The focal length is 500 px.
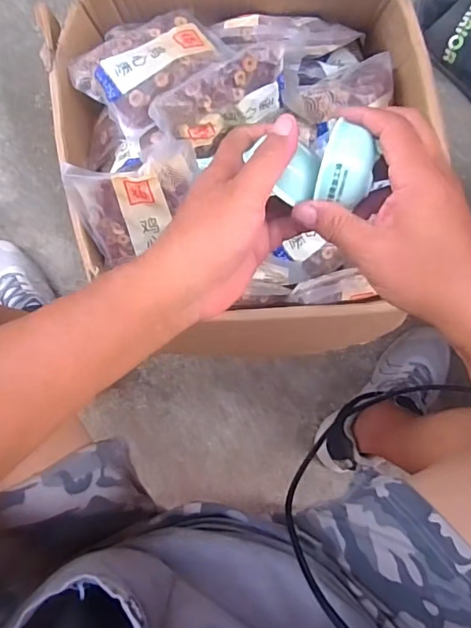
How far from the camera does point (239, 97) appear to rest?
0.522 meters

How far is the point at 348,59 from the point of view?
1.982 feet

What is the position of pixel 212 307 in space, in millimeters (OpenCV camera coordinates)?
(-17, -5, 336)

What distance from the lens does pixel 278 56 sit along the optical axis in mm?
507

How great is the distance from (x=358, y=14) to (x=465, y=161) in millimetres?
419

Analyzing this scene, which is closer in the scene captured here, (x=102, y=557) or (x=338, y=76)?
(x=102, y=557)

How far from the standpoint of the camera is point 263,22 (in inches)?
20.44

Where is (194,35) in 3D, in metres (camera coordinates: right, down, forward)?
(-0.048, -0.312, 0.546)

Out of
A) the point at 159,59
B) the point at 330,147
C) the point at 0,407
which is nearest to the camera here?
the point at 0,407

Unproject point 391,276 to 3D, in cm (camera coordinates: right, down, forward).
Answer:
(9.6, -2.4, 31.9)

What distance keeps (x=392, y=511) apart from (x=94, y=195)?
16.84 inches

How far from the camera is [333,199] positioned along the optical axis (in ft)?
1.107

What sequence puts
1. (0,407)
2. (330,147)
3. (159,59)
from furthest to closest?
(159,59) > (330,147) > (0,407)

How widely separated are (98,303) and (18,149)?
664 mm

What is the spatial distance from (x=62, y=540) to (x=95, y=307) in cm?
22.5

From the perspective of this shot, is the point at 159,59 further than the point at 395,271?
Yes

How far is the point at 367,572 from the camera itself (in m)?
0.465

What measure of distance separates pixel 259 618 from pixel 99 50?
22.22 inches

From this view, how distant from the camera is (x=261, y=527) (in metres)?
0.465

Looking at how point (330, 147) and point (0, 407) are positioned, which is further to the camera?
point (330, 147)

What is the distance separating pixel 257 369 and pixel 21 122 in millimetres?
592

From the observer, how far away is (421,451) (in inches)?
24.14

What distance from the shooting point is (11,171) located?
2.735 feet
